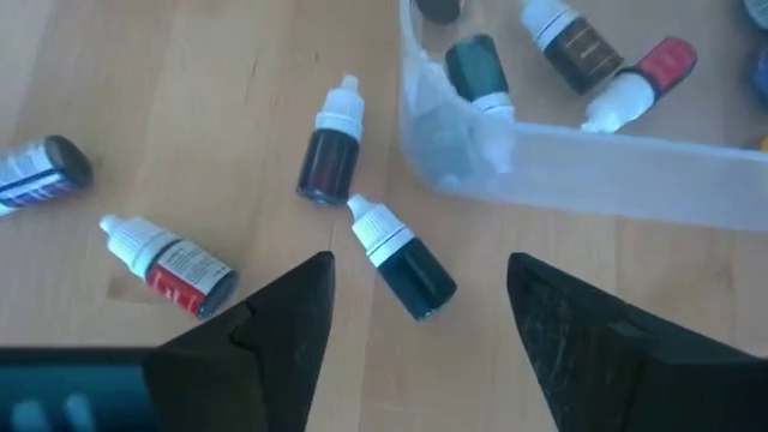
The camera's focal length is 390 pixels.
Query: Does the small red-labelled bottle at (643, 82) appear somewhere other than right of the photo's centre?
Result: no
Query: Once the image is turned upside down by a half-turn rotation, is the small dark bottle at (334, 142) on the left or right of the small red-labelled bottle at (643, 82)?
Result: right
